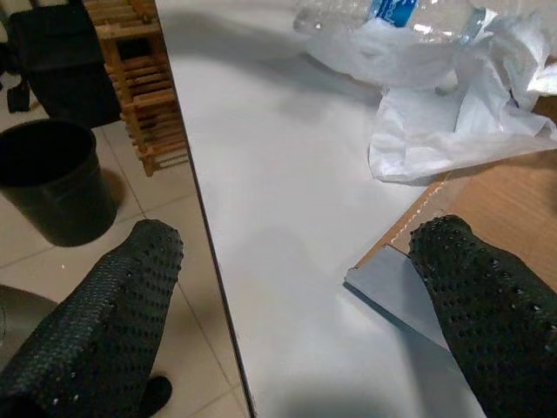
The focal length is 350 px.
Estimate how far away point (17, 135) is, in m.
0.807
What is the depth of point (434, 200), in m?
0.144
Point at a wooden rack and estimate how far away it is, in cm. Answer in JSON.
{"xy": [142, 82], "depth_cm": 87.8}
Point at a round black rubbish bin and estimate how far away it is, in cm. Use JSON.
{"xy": [43, 151], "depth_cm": 86.0}
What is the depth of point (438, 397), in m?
0.091
